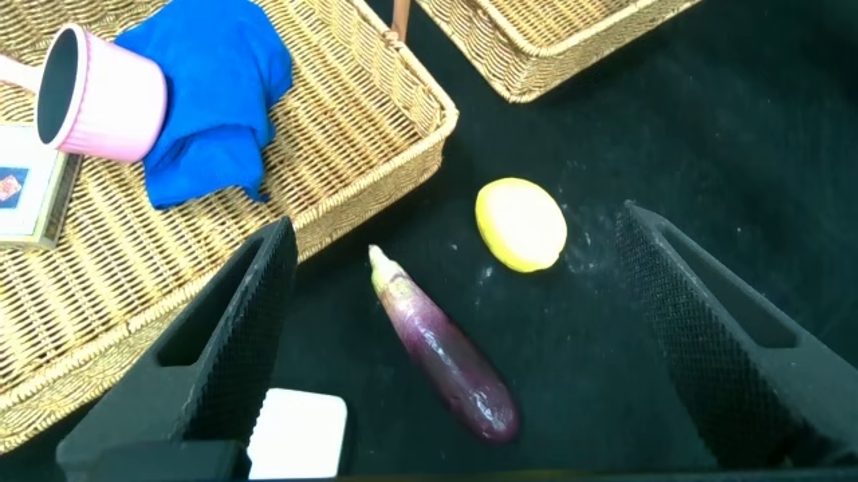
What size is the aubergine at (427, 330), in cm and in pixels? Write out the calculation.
Real span: about 16.8 cm
Edge pixels: (369, 257), (511, 438)
Span in the image = sqrt((511 - 369)^2 + (438 - 257)^2) = 230 px
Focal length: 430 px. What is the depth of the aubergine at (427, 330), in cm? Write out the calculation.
Distance from the camera = focal length * real span / span in the image = 430 * 16.8 / 230 = 31.4 cm
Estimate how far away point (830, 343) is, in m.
0.39
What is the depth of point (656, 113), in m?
0.46
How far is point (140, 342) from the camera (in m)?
0.28
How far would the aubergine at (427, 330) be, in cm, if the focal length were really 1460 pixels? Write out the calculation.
Distance from the camera = focal length * real span / span in the image = 1460 * 16.8 / 230 = 106.6 cm
